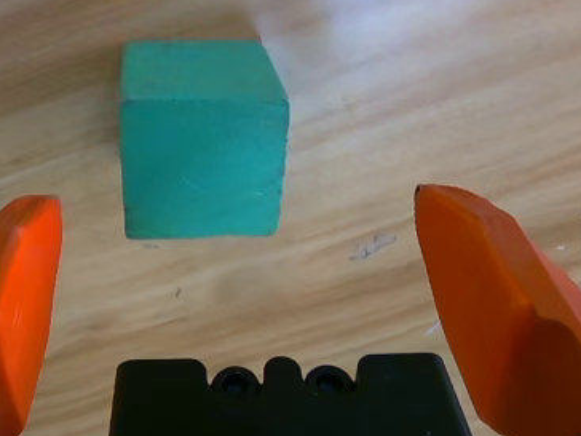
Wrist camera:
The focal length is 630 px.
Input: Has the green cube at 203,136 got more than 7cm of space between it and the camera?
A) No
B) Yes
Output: B)
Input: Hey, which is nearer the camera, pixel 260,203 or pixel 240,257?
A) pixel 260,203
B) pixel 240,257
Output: A)
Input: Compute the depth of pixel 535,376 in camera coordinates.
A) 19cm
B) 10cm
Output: B)
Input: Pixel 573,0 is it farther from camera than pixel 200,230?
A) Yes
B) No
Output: A)
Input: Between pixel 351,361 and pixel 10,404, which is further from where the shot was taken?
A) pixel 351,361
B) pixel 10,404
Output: A)
